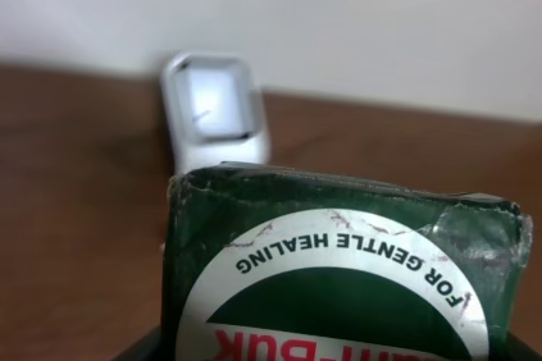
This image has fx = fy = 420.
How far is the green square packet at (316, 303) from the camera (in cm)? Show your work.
Actual size ≈ 6.1 cm
Edges: (163, 290), (508, 321)
Apparent size = √((508 - 163)² + (321 - 290)²) = 346 px
Distance = focal length · actual size / apparent size = 420 · 6.1 / 346 = 7.4 cm
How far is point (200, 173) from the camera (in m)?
0.073
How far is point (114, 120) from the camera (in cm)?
42.3
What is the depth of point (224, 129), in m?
0.407
